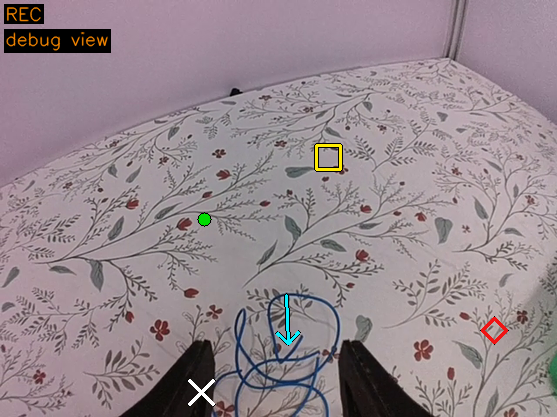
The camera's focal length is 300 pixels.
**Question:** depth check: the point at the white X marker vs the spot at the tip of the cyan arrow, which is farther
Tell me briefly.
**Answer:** The spot at the tip of the cyan arrow is deeper.

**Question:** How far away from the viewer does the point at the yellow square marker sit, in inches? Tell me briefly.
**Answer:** Roughly 12.9 inches.

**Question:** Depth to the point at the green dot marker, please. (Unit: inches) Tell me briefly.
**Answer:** Roughly 10.9 inches.

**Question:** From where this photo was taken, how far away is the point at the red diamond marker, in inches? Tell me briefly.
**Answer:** That's 7.1 inches.

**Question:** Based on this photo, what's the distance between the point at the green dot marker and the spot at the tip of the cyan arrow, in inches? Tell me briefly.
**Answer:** Just about 5.5 inches.

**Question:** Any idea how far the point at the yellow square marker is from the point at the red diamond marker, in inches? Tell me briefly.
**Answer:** That's roughly 9.6 inches.

